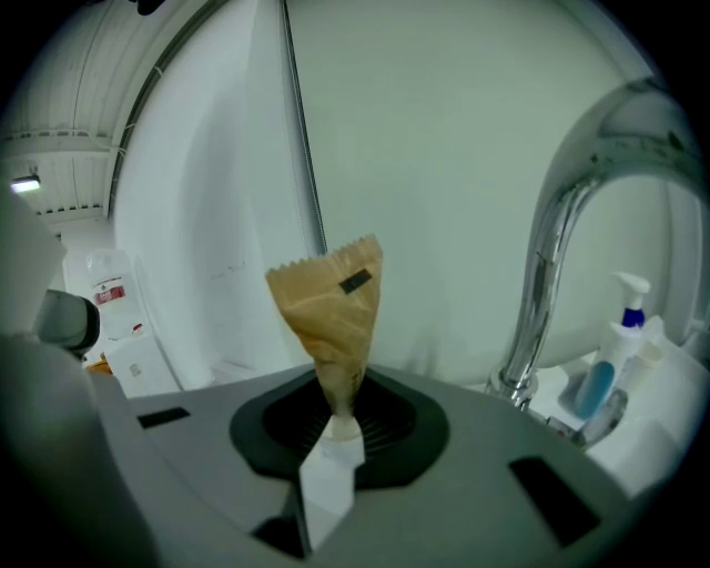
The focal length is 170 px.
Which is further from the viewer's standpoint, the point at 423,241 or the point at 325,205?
the point at 325,205

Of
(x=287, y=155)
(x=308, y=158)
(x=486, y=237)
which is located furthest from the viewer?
(x=308, y=158)

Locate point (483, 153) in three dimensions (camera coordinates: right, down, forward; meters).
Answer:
(0.251, -0.248, 0.226)

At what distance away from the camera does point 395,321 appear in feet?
1.122

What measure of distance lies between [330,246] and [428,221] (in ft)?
0.667

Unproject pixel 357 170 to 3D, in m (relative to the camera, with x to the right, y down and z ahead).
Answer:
(0.011, -0.226, 0.301)

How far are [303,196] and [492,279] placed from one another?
43.1 cm

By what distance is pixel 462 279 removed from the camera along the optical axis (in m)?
0.290

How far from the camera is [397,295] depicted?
0.331 metres

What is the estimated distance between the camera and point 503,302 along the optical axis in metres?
0.269

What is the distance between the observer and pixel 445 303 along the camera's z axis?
1.008ft

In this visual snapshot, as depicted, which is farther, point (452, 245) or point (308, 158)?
point (308, 158)

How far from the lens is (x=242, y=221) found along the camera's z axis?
8.47 inches

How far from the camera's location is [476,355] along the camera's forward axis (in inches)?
11.86

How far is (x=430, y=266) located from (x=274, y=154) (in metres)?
0.366

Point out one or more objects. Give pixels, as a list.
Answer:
- tan paper wrapper [330, 312]

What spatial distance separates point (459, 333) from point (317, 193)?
1.390 ft

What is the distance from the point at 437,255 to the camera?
0.295 m
